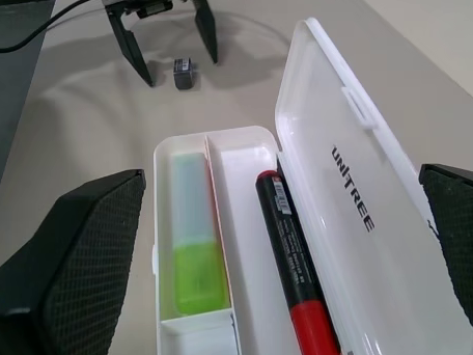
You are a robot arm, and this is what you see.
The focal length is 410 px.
A vertical line sweeps across the photo from right to left. Which does it reach last, the red-capped black marker at (310, 319) or the pale green marker at (199, 273)?
the pale green marker
To bring the red-capped black marker at (310, 319) to the middle of the view, should the viewport pan right or left?
right
